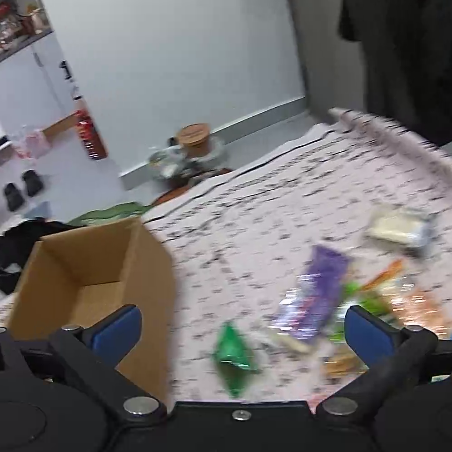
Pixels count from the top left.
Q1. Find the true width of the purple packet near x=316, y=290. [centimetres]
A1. 4.6 cm.

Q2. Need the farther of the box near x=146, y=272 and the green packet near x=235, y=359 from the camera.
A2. The box.

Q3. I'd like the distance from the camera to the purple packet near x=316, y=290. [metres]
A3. 0.306 m.

